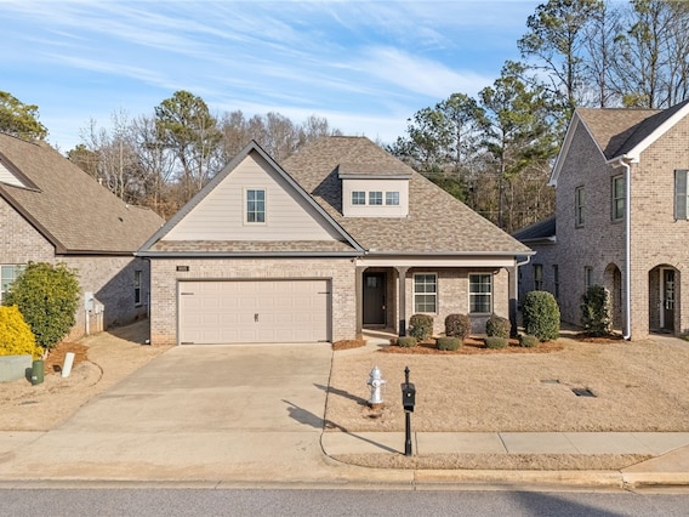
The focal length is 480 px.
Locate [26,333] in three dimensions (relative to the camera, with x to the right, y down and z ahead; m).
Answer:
(-8.42, 1.97, 12.38)

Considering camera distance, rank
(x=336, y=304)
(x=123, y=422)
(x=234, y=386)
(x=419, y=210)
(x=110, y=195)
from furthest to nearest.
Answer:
(x=110, y=195) → (x=419, y=210) → (x=336, y=304) → (x=234, y=386) → (x=123, y=422)

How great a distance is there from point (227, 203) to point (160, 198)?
106 feet

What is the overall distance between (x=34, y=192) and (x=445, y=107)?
1231 inches

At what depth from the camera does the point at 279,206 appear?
53.5ft

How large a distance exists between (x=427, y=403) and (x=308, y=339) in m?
7.02

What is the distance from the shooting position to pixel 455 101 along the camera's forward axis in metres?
39.1

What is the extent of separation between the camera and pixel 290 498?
621 centimetres

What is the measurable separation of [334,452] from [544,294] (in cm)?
1156

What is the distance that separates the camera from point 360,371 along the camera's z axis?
40.9 feet

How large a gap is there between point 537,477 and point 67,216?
18856 millimetres

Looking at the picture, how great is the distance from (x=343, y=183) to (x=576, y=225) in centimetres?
1018

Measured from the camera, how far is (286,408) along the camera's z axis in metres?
9.73

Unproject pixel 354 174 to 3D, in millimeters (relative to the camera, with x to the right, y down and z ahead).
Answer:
(383, -3225, 18268)

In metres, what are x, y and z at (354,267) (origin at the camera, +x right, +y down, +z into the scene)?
(0.34, 0.31, 16.30)

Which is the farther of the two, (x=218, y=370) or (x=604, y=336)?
(x=604, y=336)

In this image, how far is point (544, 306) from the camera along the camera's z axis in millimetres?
16158

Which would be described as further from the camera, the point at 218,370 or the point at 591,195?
the point at 591,195

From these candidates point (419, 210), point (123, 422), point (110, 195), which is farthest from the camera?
point (110, 195)

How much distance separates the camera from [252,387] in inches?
440

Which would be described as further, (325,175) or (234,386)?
(325,175)

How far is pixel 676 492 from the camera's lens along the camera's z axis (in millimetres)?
6548

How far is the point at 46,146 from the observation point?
23.3 meters
